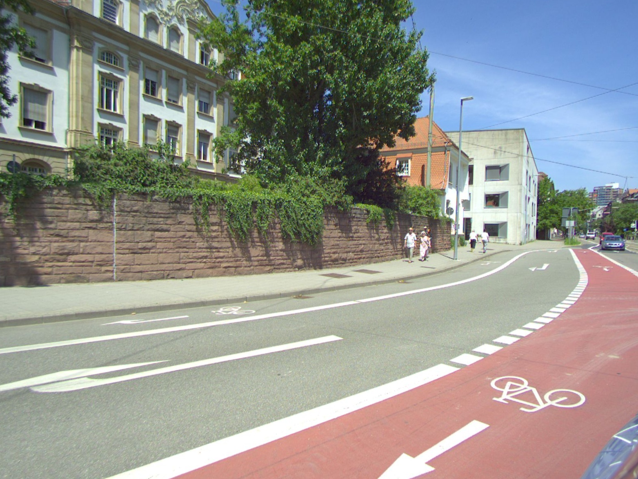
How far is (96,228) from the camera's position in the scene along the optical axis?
10022 millimetres

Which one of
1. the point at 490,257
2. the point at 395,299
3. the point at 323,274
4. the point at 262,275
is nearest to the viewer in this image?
the point at 395,299

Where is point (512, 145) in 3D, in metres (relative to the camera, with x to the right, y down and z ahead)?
(23.54, -10.95, 50.29)

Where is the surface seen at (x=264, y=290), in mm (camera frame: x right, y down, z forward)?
(-1367, 1220, 10035)

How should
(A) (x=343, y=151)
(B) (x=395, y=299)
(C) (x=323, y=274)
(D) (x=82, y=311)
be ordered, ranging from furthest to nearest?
(A) (x=343, y=151) > (C) (x=323, y=274) > (B) (x=395, y=299) > (D) (x=82, y=311)

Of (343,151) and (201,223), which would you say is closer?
(201,223)

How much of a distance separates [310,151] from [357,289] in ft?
33.2

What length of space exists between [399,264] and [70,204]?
504 inches

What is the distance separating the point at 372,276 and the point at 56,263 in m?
9.14

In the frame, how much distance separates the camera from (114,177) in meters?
10.4

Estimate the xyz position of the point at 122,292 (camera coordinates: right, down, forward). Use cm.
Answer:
(-442, 115, 894)

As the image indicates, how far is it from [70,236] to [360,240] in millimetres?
10981

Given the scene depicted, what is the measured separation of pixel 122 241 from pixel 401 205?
16.4 meters

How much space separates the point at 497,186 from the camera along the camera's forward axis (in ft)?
168

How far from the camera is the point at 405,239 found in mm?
19932

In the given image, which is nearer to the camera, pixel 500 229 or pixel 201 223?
pixel 201 223

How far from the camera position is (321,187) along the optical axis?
15428mm

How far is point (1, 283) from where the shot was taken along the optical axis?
9.07 m

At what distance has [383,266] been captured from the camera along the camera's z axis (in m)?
17.0

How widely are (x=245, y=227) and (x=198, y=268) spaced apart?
6.03 ft

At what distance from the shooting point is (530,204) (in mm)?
61394

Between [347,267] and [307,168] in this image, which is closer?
[347,267]

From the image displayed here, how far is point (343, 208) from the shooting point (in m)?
15.8
